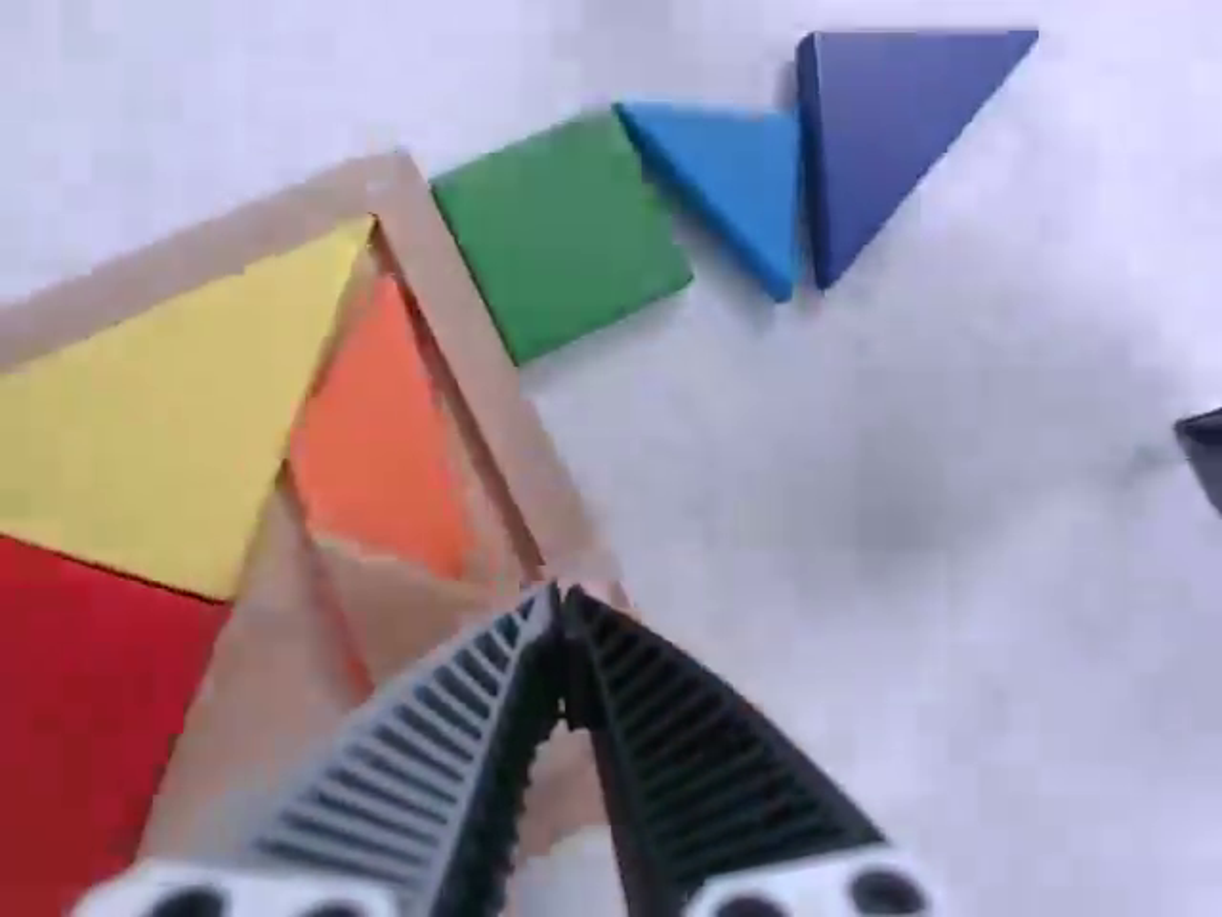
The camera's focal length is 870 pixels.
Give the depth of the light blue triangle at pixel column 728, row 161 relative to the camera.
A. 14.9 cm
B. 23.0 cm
A
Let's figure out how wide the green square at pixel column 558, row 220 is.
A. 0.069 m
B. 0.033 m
B
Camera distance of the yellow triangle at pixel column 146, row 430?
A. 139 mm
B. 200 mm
A
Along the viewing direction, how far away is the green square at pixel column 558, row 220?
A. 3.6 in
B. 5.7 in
B
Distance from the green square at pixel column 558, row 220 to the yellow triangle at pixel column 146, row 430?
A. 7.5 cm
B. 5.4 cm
A
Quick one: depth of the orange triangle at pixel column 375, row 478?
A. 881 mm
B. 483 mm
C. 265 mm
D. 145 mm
D
